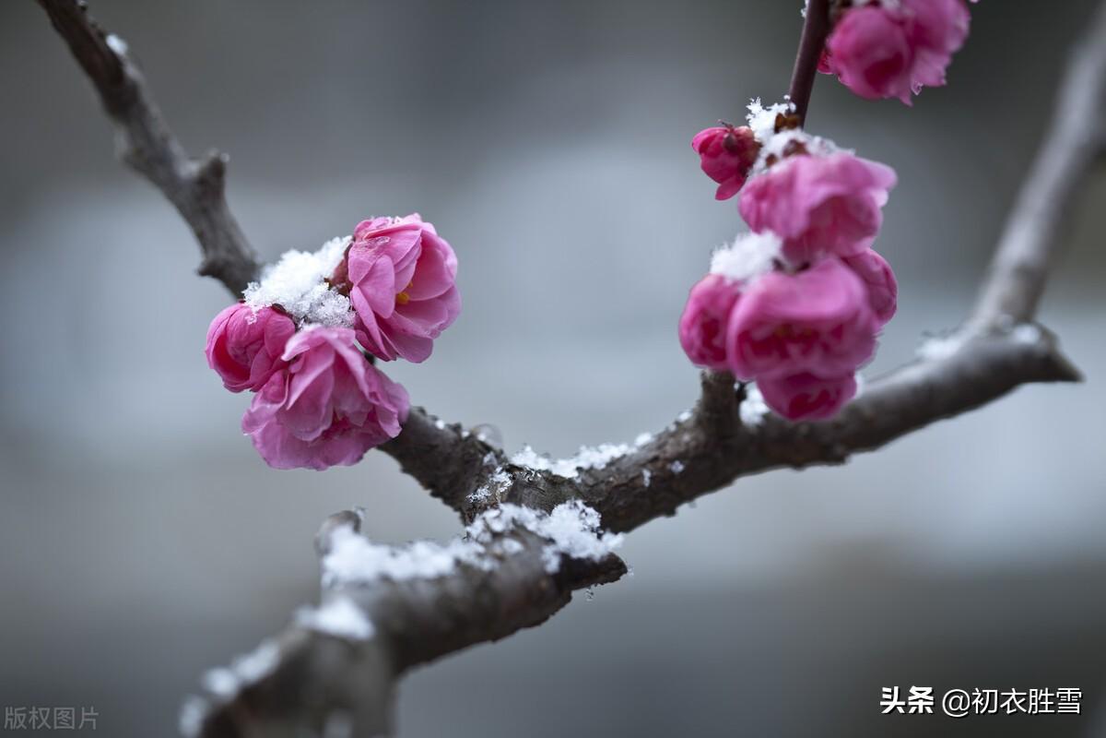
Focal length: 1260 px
Question: which one is more distant the spot at column 335, row 269 or the plum blossom cluster at column 792, row 267
Answer: the spot at column 335, row 269

Question: Checking: how far is the magenta flower at column 324, row 405 from my camera right now? A rough figure will do.
Answer: 21 centimetres

Question: What is the depth value of the spot at column 773, row 210? A rough figure will do.
Answer: 19 centimetres

Question: Would you say the spot at column 347, row 429 or the spot at column 848, row 38 is farther from the camera?
Answer: the spot at column 347, row 429

Question: Can you measure the plum blossom cluster at column 792, row 267 to the spot at column 347, row 429? A rough figure will do.
Answer: 8 centimetres

Question: Can you estimate how far the magenta flower at column 324, row 405 is from the spot at column 773, row 210? A rough figure will do.
Answer: 8 centimetres

